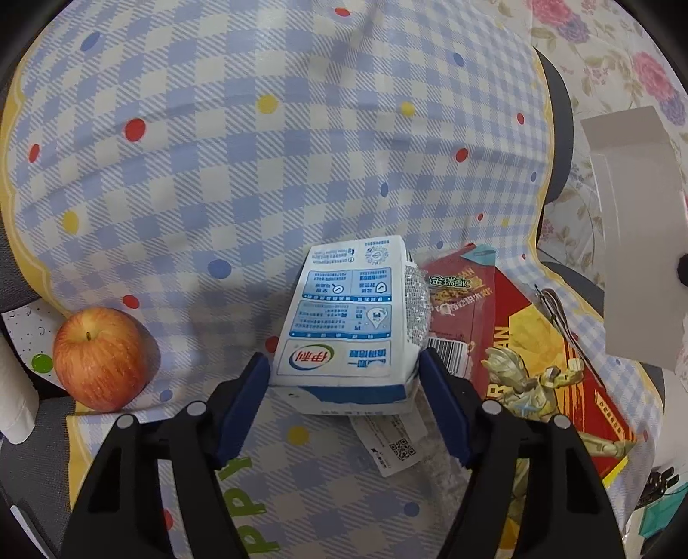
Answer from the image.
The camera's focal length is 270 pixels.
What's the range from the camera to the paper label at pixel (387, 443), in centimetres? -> 13.0 cm
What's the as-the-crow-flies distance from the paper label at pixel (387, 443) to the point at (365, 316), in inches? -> 3.0 in
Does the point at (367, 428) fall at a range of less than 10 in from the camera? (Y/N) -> Y
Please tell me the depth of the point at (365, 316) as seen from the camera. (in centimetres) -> 12.9 cm
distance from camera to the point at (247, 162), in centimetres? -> 12.1 cm
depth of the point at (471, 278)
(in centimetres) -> 17.9 cm
